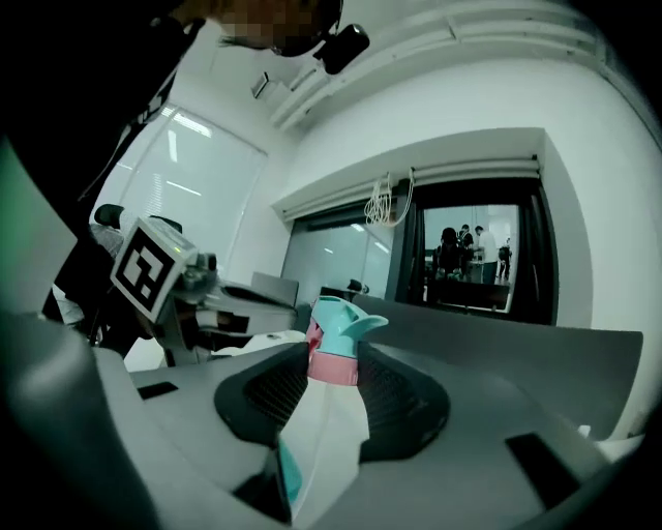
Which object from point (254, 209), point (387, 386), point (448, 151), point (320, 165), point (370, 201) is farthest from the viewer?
point (254, 209)

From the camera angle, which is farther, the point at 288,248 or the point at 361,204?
the point at 288,248

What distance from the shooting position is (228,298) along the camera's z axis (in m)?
0.131

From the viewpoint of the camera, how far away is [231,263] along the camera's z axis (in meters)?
1.425

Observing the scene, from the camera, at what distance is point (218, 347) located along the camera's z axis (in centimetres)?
14.0

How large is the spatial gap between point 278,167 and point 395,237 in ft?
5.479

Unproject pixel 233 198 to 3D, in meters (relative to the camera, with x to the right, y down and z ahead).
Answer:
(-1.022, -0.709, 1.385)

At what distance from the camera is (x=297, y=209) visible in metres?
1.544

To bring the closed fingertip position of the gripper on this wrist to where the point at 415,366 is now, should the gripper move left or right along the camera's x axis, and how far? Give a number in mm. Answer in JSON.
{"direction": "right", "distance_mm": 44}

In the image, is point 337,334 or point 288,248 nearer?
point 337,334

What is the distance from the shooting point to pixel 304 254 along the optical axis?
188.9cm

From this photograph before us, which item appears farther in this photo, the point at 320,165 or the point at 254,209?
the point at 254,209

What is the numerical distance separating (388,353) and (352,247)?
1397mm

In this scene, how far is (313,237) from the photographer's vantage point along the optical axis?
184.7cm

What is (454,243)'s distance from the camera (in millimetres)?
894

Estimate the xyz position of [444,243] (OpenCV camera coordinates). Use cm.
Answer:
(77.0, -15.8, 93.6)

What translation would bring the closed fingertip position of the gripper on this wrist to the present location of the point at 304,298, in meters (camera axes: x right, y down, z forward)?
(-0.307, 0.311, 1.643)

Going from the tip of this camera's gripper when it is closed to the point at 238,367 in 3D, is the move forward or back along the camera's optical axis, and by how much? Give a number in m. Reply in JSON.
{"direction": "back", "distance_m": 0.052}

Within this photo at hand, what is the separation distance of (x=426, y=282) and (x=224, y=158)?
7.136 ft

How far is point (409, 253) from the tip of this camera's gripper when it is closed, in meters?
0.841

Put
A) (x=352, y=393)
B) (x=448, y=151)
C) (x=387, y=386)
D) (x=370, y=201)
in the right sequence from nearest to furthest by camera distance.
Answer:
(x=387, y=386) < (x=352, y=393) < (x=448, y=151) < (x=370, y=201)

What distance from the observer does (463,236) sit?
86.3cm

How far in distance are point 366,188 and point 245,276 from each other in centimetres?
142.8

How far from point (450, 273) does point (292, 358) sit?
1.139 meters

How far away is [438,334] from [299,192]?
1392mm

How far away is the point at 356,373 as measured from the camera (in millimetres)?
91

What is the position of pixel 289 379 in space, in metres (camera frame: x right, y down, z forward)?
(-0.024, 0.063, 0.075)
